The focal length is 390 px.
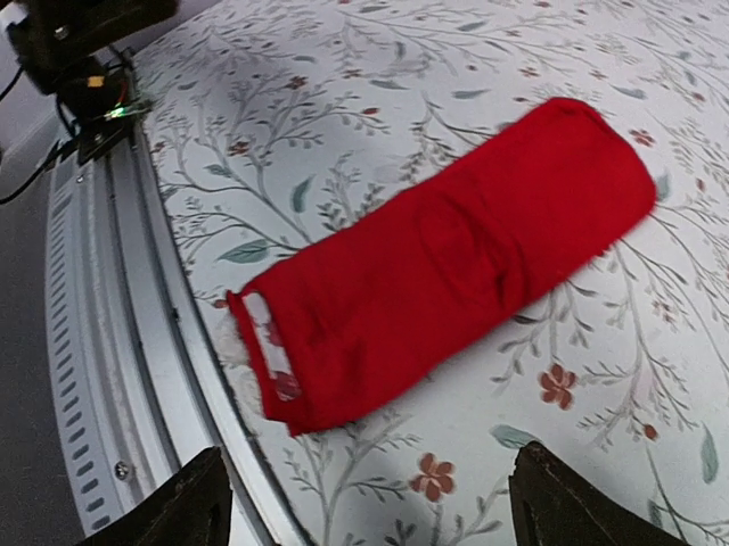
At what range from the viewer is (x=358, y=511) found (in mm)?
135

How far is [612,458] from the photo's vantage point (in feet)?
0.401

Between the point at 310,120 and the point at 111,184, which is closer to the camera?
the point at 310,120

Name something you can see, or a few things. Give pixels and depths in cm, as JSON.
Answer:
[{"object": "metal rail", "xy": [125, 364], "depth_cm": 19.1}]

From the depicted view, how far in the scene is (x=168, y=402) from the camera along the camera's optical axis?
0.574ft

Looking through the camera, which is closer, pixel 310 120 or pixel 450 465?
pixel 450 465

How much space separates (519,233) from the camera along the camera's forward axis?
0.559 feet

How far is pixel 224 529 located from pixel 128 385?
0.137m

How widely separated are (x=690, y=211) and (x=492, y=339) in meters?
0.141

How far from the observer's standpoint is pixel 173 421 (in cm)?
16.9

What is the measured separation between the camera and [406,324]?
0.157 metres

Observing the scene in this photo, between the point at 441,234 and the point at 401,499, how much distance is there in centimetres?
11.5

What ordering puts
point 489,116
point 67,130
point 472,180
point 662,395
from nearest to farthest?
point 662,395 < point 472,180 < point 489,116 < point 67,130

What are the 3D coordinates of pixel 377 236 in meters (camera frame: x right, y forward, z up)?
(0.005, 0.181, 0.016)

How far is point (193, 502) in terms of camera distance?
73mm

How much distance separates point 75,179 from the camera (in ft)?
0.996

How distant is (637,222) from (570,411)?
0.335 feet

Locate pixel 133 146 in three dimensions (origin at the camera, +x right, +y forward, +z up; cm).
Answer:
(-21.6, 30.3, 11.5)
